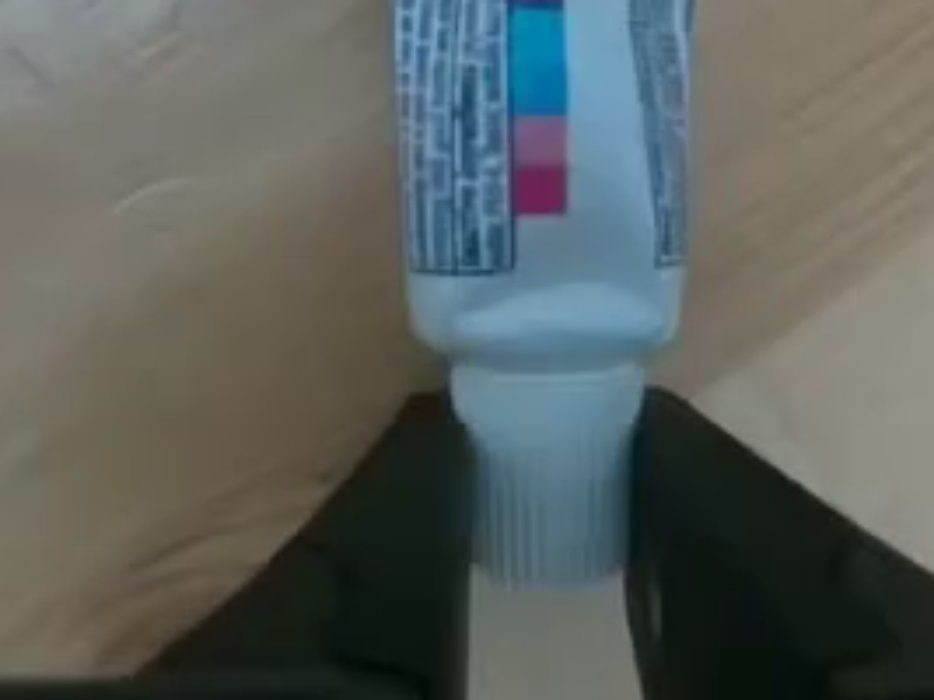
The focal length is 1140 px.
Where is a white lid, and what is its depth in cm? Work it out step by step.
Location: (550, 421)
Edge pixels: (543, 583), (547, 377)
Apparent size = √((547 − 543)² + (583 − 377)²) = 206 px
Physical size ≈ 1.7 cm
Distance = focal length × physical size ÷ apparent size = 1140 × 1.7 ÷ 206 = 9.4 cm
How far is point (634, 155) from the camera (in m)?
0.09
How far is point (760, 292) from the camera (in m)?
0.10
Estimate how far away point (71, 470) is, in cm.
9.5
